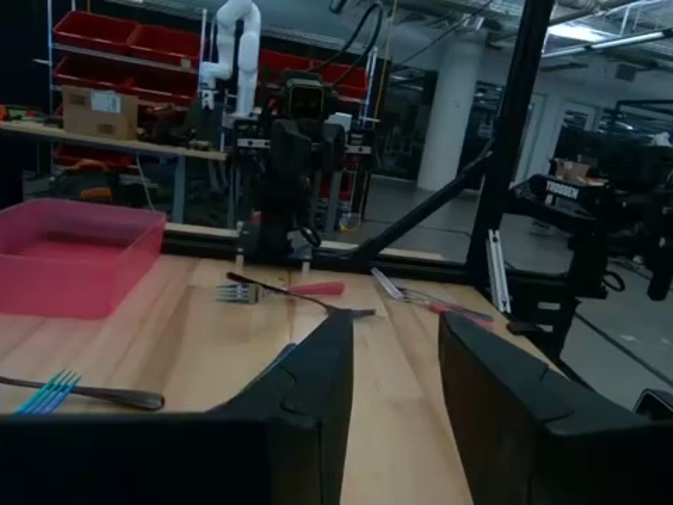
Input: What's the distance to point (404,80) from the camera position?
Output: About 478.0 centimetres.
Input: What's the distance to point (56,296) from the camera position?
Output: About 49.4 centimetres.
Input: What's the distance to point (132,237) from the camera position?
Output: About 72.0 centimetres.
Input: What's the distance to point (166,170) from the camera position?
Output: About 329.7 centimetres.
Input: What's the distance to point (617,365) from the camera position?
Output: About 250.8 centimetres.
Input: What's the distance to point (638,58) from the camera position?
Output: About 436.2 centimetres.
